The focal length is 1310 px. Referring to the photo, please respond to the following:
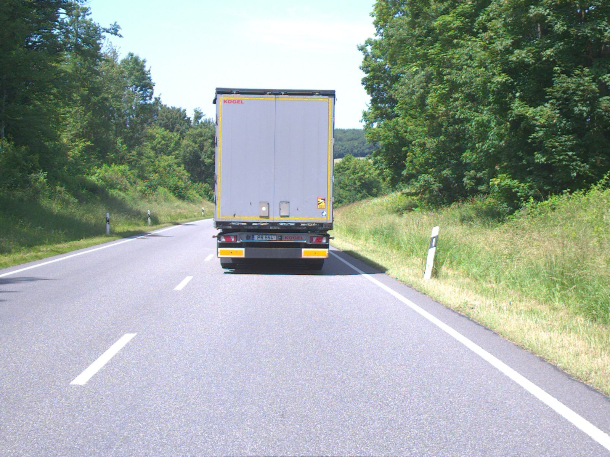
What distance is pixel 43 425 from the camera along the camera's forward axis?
906cm

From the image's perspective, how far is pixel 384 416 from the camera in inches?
374

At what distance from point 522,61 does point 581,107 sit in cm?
259

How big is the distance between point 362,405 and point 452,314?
341 inches

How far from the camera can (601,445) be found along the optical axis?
27.5 feet

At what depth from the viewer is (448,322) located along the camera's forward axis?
1715 centimetres

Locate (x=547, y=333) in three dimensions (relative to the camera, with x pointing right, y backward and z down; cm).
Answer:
(285, -1535, 123)

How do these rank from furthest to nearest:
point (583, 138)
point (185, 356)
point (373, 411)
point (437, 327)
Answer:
point (583, 138) > point (437, 327) > point (185, 356) > point (373, 411)

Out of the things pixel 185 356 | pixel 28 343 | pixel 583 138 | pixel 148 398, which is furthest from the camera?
pixel 583 138

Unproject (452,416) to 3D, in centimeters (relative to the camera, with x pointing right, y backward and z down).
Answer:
(108, -956, 136)

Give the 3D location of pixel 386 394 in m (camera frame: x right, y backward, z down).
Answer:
(0.66, -10.57, 1.33)

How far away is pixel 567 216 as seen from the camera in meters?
34.1

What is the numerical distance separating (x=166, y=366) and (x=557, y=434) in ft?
15.0

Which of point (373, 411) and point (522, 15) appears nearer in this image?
point (373, 411)

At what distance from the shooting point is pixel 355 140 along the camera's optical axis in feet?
88.6

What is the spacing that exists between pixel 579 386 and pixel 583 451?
116 inches

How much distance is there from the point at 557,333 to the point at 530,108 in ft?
75.0

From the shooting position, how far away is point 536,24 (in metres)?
43.9

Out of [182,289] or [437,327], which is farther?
[182,289]

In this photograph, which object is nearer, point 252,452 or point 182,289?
point 252,452

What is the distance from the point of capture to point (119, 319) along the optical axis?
1703 cm

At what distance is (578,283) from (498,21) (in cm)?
2600

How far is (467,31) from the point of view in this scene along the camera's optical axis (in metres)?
45.1
